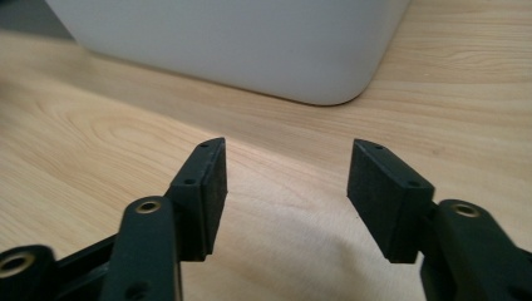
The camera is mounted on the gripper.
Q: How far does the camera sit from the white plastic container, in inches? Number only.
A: 5.8
